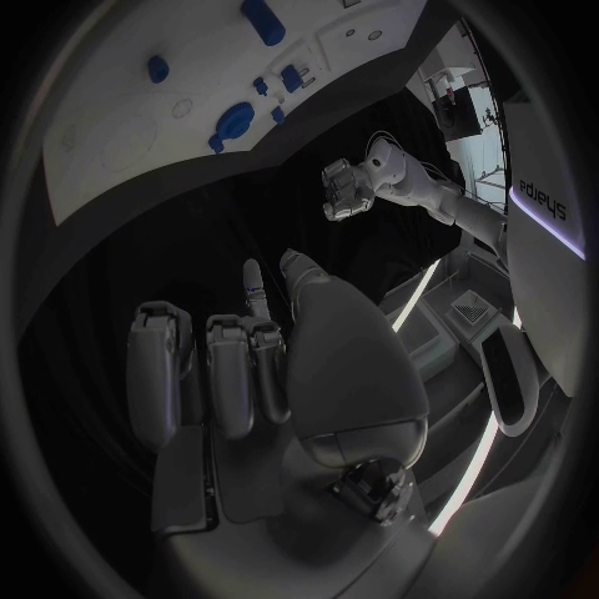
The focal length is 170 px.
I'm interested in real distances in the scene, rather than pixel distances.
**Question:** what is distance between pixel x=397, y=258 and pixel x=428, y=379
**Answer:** 189.1 centimeters.

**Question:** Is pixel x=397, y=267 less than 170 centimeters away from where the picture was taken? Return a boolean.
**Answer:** True

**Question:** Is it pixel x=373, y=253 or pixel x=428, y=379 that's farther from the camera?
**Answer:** Pixel x=428, y=379.

